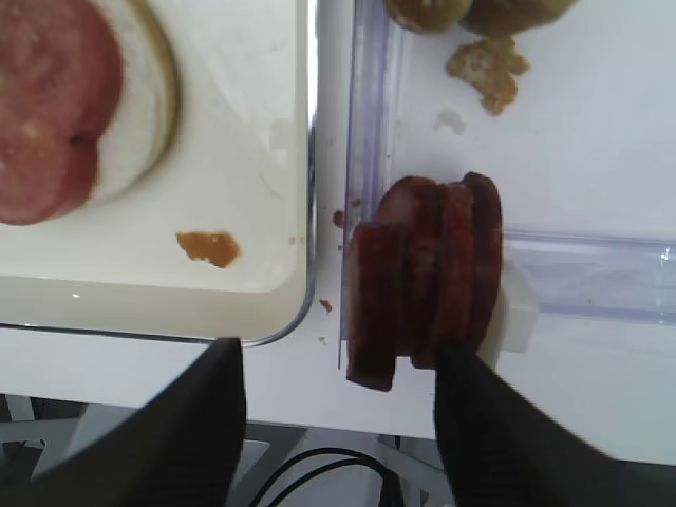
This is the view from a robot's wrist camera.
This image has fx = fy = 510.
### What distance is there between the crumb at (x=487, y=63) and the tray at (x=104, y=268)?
17.4 centimetres

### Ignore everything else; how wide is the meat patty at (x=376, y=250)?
1.4 centimetres

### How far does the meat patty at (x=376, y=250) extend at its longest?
4.5 centimetres

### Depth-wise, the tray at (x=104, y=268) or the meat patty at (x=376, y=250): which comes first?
the meat patty

